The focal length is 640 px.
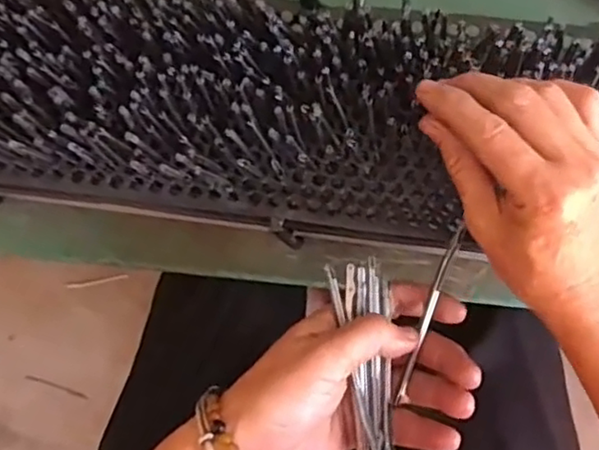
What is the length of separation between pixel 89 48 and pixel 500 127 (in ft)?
0.749

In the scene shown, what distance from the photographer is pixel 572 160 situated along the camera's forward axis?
266 mm

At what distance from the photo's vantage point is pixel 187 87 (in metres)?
0.354

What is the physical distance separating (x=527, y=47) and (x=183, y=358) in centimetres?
34.1

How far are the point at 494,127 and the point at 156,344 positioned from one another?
0.352 meters

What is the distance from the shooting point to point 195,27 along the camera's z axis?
1.183 ft

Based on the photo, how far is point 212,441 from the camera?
0.306m

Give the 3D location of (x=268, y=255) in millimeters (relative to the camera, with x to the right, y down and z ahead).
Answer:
(-19, 20, 455)

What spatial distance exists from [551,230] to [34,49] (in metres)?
0.293

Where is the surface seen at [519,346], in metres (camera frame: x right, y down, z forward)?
(0.173, 0.094, 0.486)

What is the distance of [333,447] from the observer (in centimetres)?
33.5

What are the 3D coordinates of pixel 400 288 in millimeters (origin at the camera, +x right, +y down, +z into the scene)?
(57, 34, 349)

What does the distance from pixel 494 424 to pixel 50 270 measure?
2.827 ft

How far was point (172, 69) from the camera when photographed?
0.356 meters

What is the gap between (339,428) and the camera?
0.338 meters

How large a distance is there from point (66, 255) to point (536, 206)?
352 mm

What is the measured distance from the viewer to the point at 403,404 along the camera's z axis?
336 millimetres

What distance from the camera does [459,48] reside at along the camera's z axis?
336 millimetres
